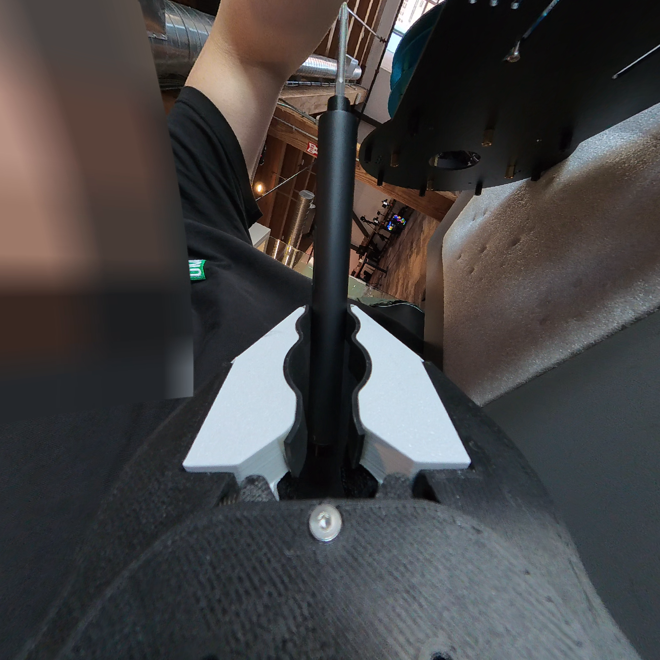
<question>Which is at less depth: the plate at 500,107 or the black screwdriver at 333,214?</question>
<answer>The nearer to the camera, of the plate at 500,107 and the black screwdriver at 333,214, is the black screwdriver.</answer>
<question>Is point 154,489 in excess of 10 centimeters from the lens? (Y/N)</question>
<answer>N.</answer>
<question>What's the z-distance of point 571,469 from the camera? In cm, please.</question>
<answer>Seen from the camera, point 571,469 lies at a depth of 11.4 centimeters.</answer>
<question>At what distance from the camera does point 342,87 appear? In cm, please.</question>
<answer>Point 342,87 lies at roughly 11.1 centimeters from the camera.</answer>
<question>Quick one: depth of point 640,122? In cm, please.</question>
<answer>Point 640,122 lies at roughly 15.7 centimeters from the camera.</answer>
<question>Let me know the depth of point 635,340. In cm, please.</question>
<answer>The camera is separated from point 635,340 by 11.4 centimeters.</answer>
